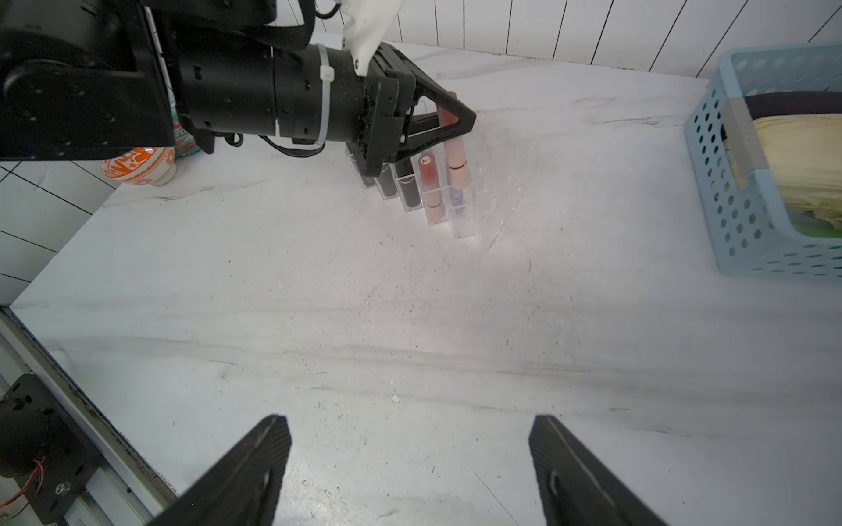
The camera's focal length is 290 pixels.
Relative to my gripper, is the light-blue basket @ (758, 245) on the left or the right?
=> To grasp the light-blue basket @ (758, 245), the jaws have to slide right.
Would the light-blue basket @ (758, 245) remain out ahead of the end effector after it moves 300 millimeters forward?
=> no
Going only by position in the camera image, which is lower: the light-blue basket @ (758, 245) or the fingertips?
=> In the camera image, the fingertips appear lower than the light-blue basket @ (758, 245).
